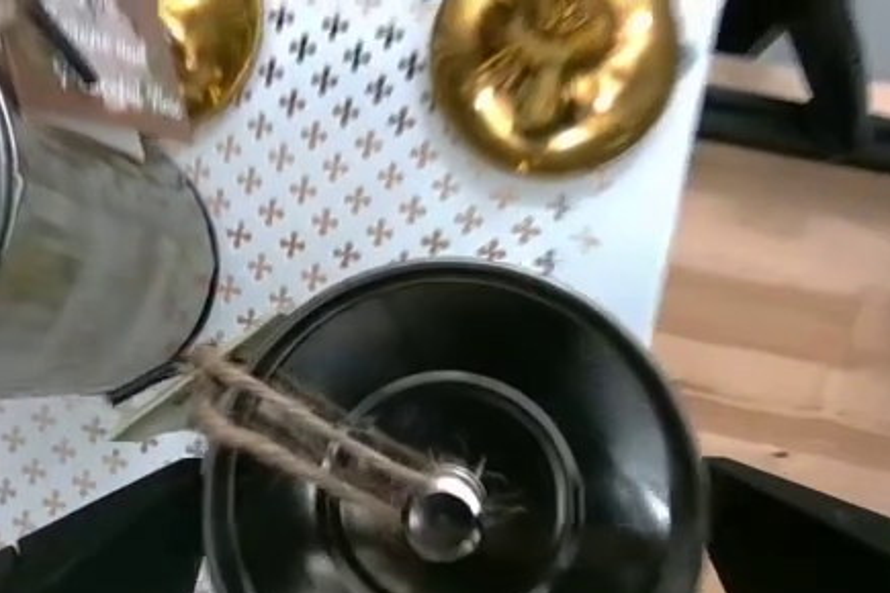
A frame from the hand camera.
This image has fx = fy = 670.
To widen the gap between the gold candle stick at <551, 68> and the brushed silver jar at <11, 283> by moving only the brushed silver jar at <11, 283>, should it be shoved right or left in the image?
A: right B: left
B
A person stands across from the camera looking straight at it. To that person, is the brushed silver jar at <11, 283> on the right or left side of the gold candle stick at <551, 68>?
A: left B: right
B
Someone says the gold candle stick at <551, 68> is farther from the camera than the brushed silver jar at <11, 283>. Are they right?
A: no B: yes
B
